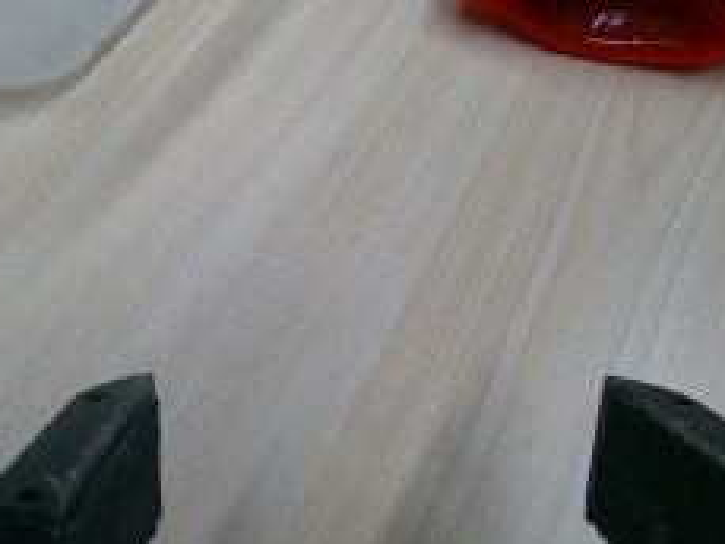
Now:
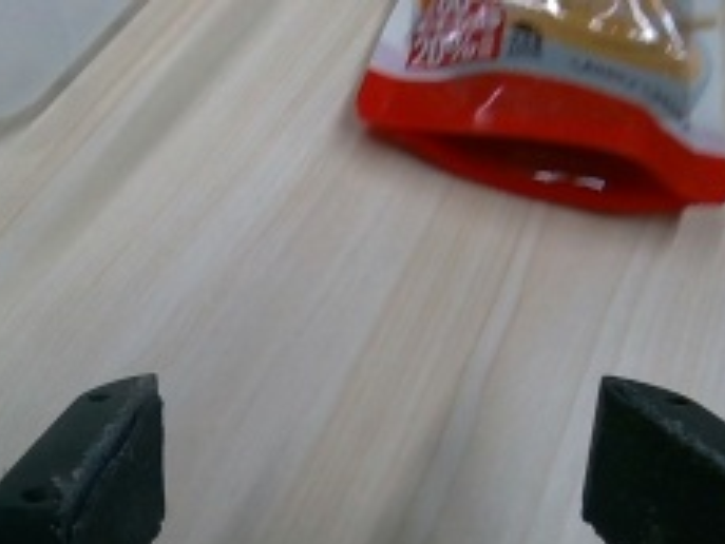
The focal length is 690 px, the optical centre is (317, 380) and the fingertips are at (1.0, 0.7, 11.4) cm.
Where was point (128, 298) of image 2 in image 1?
[171, 259]
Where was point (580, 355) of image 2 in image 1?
[620, 323]
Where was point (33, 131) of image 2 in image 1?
[78, 92]
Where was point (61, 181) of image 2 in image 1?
[106, 143]
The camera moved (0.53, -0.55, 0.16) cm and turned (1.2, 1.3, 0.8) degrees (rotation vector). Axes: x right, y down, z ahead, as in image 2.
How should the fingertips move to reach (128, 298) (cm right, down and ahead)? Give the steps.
Match in image 1: (171, 259)
Lens distortion: small
Without the rotation = (171, 259) rotated by (-1.2, -1.3, -0.8) degrees = (154, 275)
Shift in x = 154 - 128 = 26 px
Pixels from centre = 154 - 317 = -163 px
Depth = (focal length × move right - pixels from centre × move ahead) / shift = (690 × 0.53 - (-163) × 0.16) / 26 = (365.7 - (-26.08)) / 26 = 391.78 / 26 = 15.1 cm
Right of the camera = (x - centre x) × depth / focal length = (128 - 317) × 15.1 / 690 = -4.1 cm
Down from the camera = (y - centre y) × depth / focal length = (298 - 380) × 15.1 / 690 = -1.8 cm
From the fingertips = (right, down, depth) - fingertips = (-4.1, -1.8, 15.1) - (1.0, 0.7, 11.4) = (-5.1, -2.5, 3.7) cm
Is that point where the fingertips would close? no
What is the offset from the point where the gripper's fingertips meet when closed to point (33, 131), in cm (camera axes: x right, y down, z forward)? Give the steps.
Match in image 1: (78, 92)
Lens distortion: small
Without the rotation = (78, 92) rotated by (-1.2, -1.3, -0.8) degrees = (59, 110)
Shift in x = 59 - 33 = 26 px
Pixels from centre = 59 - 317 = -258 px
Depth = (focal length × move right - pixels from centre × move ahead) / shift = (690 × 0.53 - (-258) × 0.16) / 26 = (365.7 - (-41.28)) / 26 = 406.98 / 26 = 15.7 cm
Right of the camera = (x - centre x) × depth / focal length = (33 - 317) × 15.7 / 690 = -6.5 cm
Down from the camera = (y - centre y) × depth / focal length = (131 - 380) × 15.7 / 690 = -5.7 cm
From the fingertips = (right, down, depth) - fingertips = (-6.5, -5.7, 15.7) - (1.0, 0.7, 11.4) = (-7.5, -6.4, 4.3) cm
Is that point where the fingertips would close? no
